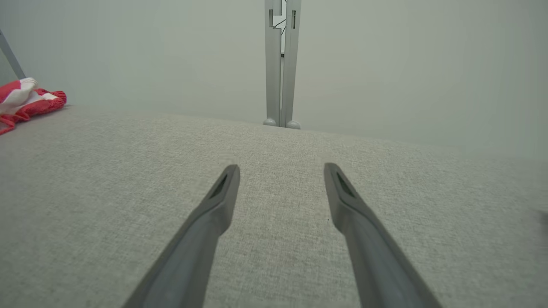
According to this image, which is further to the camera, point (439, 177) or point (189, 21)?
point (189, 21)

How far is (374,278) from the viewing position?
0.193ft

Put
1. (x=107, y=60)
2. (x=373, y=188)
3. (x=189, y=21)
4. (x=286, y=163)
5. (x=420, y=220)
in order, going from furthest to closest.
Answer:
(x=107, y=60), (x=189, y=21), (x=286, y=163), (x=373, y=188), (x=420, y=220)

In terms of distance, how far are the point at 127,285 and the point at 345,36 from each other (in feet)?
1.728

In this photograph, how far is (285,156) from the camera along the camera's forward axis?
225 mm

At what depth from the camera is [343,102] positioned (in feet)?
1.748

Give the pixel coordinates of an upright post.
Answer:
(273, 68)

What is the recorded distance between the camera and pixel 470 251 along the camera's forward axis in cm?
13.8

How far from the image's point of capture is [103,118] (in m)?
0.302

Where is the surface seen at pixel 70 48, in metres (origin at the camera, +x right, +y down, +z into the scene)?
(-0.649, -0.336, 0.640)

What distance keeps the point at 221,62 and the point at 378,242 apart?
1.899 feet

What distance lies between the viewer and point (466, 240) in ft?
0.478

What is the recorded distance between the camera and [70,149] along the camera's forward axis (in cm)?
22.7

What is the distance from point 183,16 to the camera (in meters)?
0.510

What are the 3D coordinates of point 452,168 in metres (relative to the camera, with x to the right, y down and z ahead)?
(0.189, 0.016, 0.220)

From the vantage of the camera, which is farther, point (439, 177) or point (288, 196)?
point (439, 177)

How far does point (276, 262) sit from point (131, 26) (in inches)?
27.88

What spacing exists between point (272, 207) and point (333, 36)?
440mm
